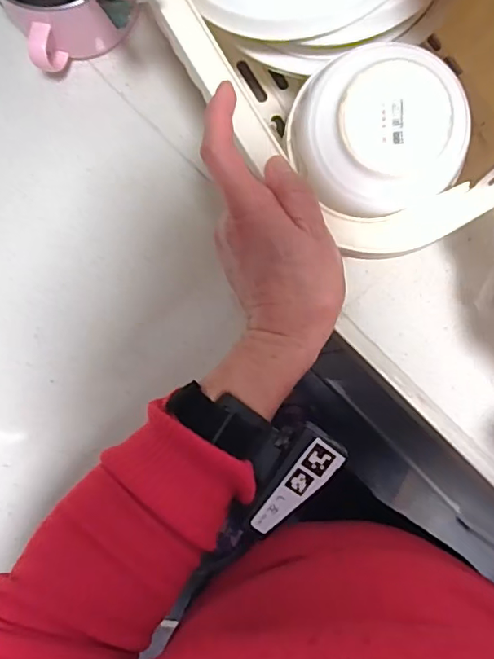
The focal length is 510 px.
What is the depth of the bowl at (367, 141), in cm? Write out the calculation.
Opposite edges: (285, 130), (471, 130)
Actual span ≈ 11.0 cm
Span in pixels = 471 − 285 = 186 px
Distance = focal length × actual span ÷ span in pixels = 510 × 11.0 ÷ 186 = 30.2 cm
